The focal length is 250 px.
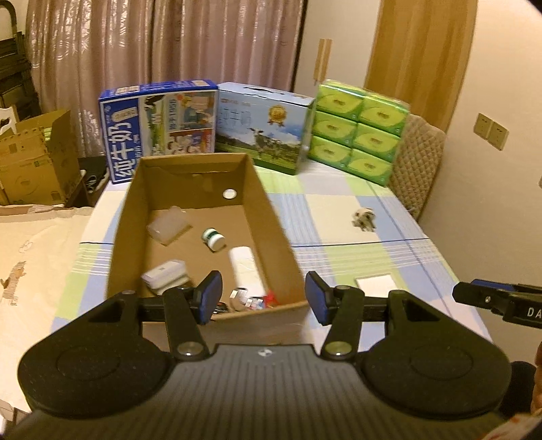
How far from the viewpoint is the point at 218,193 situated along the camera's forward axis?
1.718ft

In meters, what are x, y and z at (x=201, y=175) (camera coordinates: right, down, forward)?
(-0.125, -0.078, 0.482)

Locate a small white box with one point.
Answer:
(164,276)

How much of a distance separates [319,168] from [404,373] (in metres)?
0.731

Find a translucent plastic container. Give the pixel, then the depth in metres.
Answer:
(168, 225), 0.445 metres

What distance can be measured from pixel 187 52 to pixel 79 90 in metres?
0.764

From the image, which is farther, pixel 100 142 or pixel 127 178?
pixel 100 142

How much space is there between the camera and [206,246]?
1.493ft

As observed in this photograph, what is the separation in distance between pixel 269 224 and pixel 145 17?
1485 mm

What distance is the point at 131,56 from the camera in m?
1.153

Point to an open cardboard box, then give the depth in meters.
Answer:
(268,216), 0.379 meters

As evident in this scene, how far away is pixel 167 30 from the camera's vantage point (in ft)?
3.481

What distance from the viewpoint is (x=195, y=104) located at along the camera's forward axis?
531mm

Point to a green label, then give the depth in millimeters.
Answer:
(213, 238), 432 millimeters

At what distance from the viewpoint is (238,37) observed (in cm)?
122.1

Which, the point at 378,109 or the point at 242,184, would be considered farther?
the point at 378,109

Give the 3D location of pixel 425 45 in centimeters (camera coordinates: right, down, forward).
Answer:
(58.7, -62.0, 62.9)

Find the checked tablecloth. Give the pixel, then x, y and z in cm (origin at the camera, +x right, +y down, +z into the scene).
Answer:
(390, 250), at (27.4, 7.8, 50.5)

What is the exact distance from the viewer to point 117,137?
49.0 centimetres

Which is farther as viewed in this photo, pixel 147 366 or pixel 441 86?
pixel 441 86

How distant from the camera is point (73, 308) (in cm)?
30.2

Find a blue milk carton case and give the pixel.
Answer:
(159, 128)

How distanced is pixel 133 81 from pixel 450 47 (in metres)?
1.686
